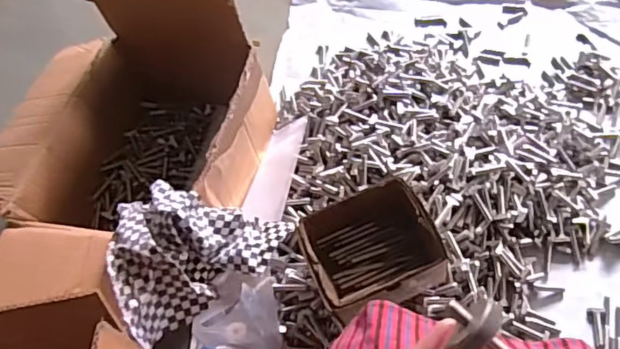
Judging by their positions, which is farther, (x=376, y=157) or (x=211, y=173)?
(x=376, y=157)

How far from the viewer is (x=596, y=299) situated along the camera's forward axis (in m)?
0.73

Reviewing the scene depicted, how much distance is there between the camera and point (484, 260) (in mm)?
740

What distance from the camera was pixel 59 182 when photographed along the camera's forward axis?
2.731 feet

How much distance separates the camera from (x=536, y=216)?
2.553ft

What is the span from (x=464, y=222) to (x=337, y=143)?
233 mm

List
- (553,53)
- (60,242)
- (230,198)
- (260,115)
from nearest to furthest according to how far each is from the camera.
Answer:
(60,242)
(230,198)
(260,115)
(553,53)

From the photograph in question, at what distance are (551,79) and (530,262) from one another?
37.4cm

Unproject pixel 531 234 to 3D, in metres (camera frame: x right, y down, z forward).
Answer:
(0.337, 0.091, 0.776)

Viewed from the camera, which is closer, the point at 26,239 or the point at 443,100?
the point at 26,239

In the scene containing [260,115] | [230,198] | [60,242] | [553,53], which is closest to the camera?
[60,242]

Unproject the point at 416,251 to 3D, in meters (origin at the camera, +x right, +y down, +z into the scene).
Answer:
(0.139, 0.098, 0.672)

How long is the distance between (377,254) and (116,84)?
20.28 inches

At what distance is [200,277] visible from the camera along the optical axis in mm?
714

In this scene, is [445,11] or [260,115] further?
[445,11]

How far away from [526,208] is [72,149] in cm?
68.3

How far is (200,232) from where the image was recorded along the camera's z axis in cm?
66.8

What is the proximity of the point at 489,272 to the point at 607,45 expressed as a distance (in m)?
0.55

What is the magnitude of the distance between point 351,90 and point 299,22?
0.902 ft

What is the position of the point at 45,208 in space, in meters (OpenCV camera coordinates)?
(-0.374, 0.048, 0.812)

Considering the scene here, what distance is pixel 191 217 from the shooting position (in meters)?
0.67

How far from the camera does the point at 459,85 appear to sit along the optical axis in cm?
88.4

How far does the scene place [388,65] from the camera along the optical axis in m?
0.92
